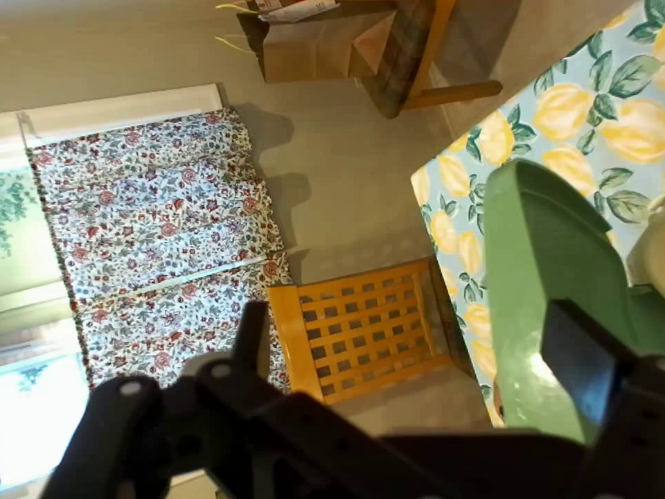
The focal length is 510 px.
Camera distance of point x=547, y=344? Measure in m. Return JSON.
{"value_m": 0.16}

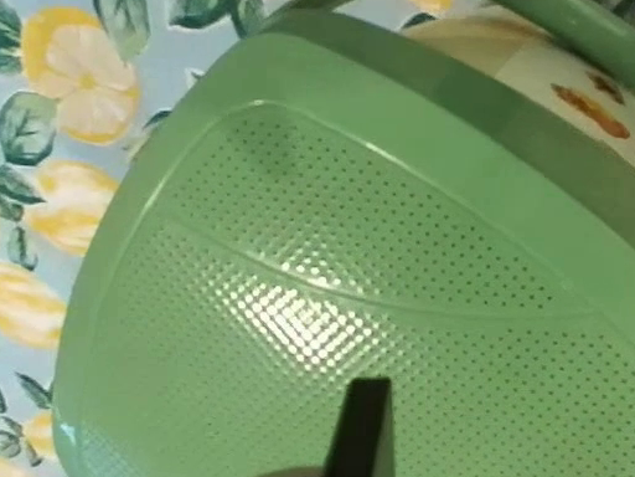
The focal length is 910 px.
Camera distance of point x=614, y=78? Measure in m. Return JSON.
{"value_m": 0.34}

